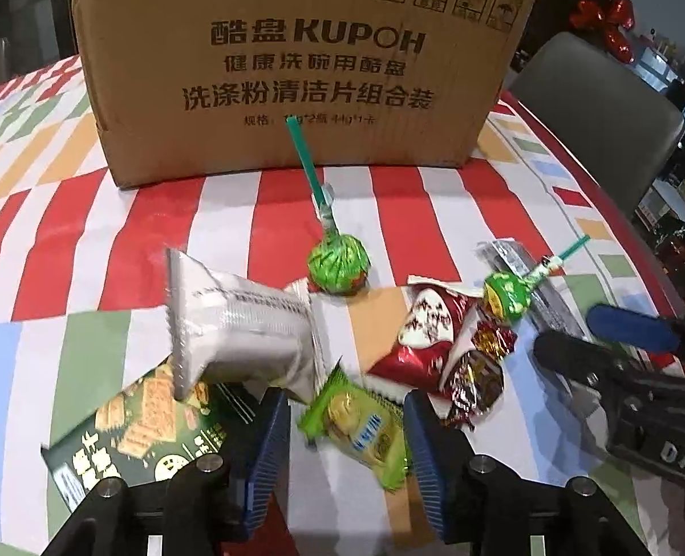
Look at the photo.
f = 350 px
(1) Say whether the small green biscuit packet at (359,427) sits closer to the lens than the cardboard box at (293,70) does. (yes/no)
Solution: Yes.
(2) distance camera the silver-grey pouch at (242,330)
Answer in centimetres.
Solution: 10.0 cm.
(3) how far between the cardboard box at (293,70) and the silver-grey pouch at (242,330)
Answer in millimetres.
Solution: 126 mm.
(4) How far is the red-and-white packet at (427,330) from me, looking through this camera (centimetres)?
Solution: 12.7 cm.
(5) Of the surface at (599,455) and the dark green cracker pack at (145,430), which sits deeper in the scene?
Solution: The surface at (599,455).
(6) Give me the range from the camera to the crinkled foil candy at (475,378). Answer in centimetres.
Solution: 12.1 cm.
